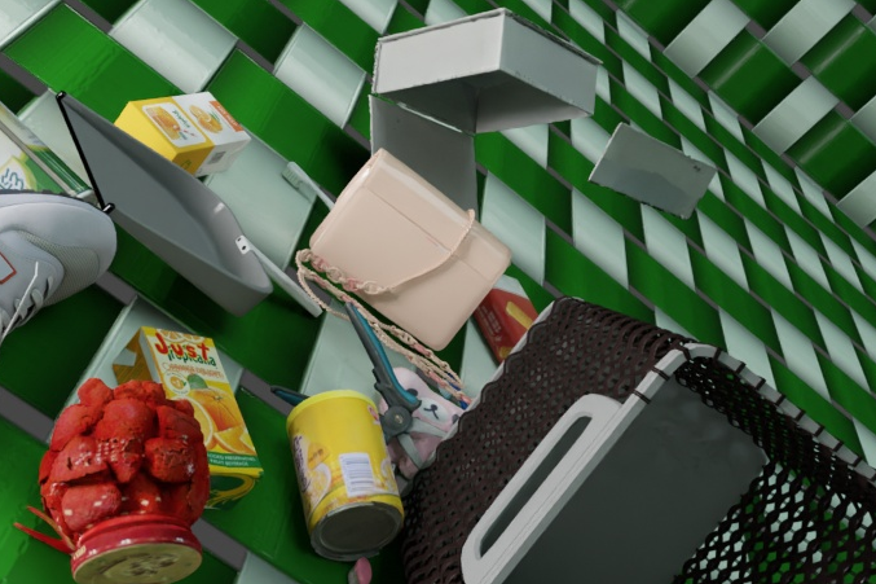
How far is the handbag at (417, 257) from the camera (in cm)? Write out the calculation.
Endpoints: (296, 266), (461, 382)
True span ≈ 17.1 cm
Span in the image = √((461 − 296)² + (382 − 266)²) = 202 px
Focal length ≈ 1190 px
Depth = focal length × true span / span in the image = 1190 × 17.1 / 202 = 100.7 cm
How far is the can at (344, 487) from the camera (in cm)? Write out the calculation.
Endpoints: (325, 391), (366, 558)
True span ≈ 11.9 cm
Span in the image = √((366 − 325)² + (558 − 391)²) = 172 px
Depth = focal length × true span / span in the image = 1190 × 11.9 / 172 = 82.3 cm
